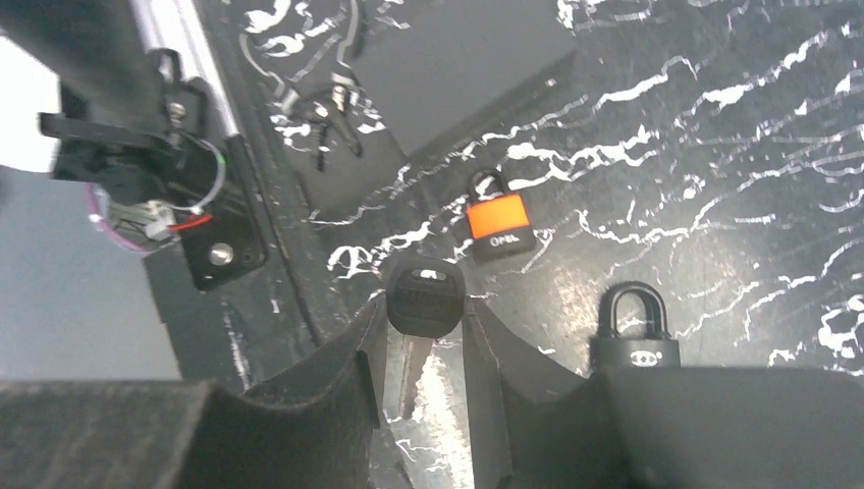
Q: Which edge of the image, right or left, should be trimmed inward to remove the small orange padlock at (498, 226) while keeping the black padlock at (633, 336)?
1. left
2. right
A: 1.
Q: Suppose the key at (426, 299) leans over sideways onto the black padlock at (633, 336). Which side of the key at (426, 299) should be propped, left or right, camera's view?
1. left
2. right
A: 2.
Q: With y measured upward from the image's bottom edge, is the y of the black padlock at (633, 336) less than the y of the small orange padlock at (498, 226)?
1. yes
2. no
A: 1.
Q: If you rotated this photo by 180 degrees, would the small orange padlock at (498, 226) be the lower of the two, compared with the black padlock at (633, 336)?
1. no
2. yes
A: 2.
